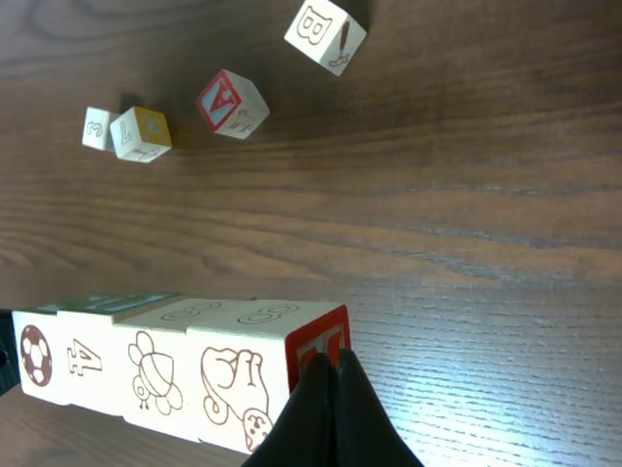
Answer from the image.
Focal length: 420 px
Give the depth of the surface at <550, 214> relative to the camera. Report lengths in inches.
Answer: about 8.0 in
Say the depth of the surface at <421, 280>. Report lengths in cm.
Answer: about 23.8 cm
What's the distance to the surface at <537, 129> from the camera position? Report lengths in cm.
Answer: about 20.6 cm
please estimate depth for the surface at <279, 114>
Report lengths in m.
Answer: about 0.283 m
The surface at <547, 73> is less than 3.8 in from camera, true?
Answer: no
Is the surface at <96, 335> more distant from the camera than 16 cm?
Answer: no
